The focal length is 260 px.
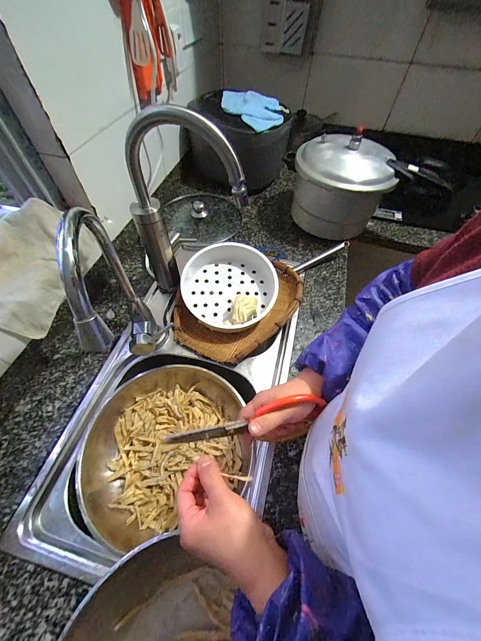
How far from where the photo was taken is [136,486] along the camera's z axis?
47.6 cm

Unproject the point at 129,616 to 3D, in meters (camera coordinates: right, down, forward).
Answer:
(-0.140, 0.372, 0.327)

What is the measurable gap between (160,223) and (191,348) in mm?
266

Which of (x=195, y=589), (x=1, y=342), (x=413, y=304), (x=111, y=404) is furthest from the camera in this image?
(x=111, y=404)

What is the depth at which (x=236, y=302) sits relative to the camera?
599mm

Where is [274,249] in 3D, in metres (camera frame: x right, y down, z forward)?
(0.099, -0.206, 0.757)

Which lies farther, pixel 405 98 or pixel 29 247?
pixel 405 98

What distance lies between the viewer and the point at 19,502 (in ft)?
1.343

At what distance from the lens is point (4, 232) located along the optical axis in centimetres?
48.4

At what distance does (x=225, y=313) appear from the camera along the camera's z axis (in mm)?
639

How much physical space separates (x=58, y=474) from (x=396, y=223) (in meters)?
1.078

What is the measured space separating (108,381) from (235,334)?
0.947 feet

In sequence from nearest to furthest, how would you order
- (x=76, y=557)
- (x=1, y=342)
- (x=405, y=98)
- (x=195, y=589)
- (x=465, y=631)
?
(x=465, y=631)
(x=195, y=589)
(x=76, y=557)
(x=1, y=342)
(x=405, y=98)

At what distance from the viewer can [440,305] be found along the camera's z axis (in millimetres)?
177

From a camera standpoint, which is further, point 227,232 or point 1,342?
point 227,232

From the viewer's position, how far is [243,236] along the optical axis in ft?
2.604

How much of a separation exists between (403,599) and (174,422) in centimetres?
47.6

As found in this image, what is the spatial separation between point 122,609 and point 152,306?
52.4cm

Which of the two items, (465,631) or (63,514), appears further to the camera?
(63,514)

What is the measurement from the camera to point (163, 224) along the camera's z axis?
0.522 m

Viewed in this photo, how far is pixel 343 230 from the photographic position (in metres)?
0.751

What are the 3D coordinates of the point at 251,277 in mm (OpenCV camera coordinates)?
(29, -113, 690)

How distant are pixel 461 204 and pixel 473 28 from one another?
1.853ft
